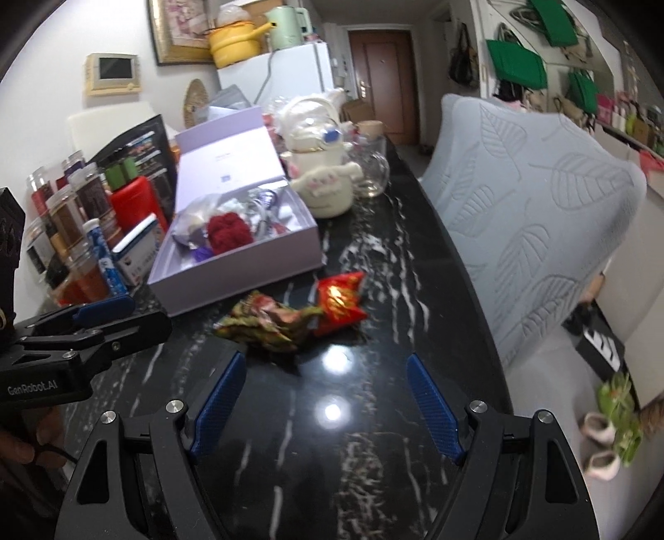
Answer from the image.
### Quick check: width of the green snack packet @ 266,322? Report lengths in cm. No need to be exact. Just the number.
4

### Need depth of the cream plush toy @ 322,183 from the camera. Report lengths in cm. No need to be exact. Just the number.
34

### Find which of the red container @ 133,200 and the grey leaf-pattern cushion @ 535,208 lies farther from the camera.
red container

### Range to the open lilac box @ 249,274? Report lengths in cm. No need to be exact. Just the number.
30

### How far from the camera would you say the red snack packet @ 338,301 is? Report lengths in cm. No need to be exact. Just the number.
24

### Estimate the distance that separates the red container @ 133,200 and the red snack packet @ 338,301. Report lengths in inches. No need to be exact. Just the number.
18

